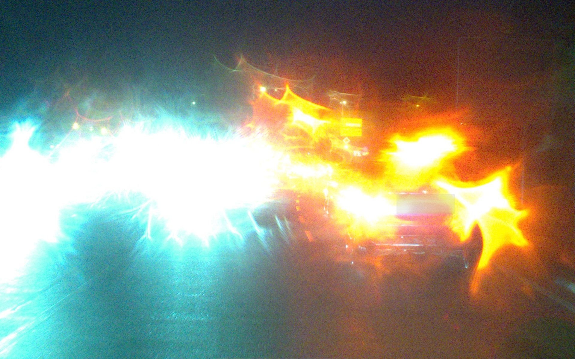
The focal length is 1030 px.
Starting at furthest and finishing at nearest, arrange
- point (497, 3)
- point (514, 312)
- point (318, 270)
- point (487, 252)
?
point (497, 3) → point (318, 270) → point (487, 252) → point (514, 312)

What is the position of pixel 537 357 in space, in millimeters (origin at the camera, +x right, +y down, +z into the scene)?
(2013, 1441, 8202)

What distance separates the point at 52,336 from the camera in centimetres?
891

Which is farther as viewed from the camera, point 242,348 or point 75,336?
point 75,336

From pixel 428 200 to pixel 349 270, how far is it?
1332 millimetres

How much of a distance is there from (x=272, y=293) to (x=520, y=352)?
417 centimetres

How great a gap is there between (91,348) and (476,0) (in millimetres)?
24834

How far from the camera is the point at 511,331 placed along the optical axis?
365 inches

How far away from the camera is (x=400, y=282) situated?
12.8 meters

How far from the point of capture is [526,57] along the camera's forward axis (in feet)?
103

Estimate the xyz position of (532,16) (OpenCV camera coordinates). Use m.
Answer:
(7.51, -4.84, 31.26)

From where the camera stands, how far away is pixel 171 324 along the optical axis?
9735mm

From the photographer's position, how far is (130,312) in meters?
10.4

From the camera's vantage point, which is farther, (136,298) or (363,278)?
(363,278)

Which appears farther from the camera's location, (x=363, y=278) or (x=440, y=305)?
(x=363, y=278)

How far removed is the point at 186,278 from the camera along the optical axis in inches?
534

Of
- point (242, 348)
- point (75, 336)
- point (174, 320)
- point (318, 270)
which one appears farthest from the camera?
point (318, 270)

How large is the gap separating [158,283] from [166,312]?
8.41ft

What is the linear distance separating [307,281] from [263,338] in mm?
4255

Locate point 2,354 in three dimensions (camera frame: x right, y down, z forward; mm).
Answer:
(-2232, 1403, 8093)

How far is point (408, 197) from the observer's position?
12799 millimetres

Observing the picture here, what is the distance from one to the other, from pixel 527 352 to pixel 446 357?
0.80 metres

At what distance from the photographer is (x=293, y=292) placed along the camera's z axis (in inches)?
477
